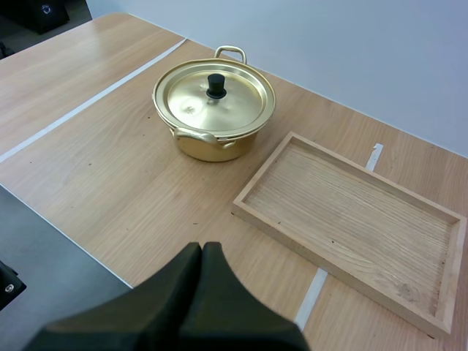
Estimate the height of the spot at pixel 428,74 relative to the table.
about 0.10 m
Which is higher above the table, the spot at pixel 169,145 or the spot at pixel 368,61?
the spot at pixel 368,61
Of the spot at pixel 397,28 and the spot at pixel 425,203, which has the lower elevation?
the spot at pixel 425,203
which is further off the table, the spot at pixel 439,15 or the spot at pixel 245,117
the spot at pixel 439,15
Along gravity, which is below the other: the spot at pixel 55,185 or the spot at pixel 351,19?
the spot at pixel 55,185
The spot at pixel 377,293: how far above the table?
about 0.02 m
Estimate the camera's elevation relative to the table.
about 0.33 m
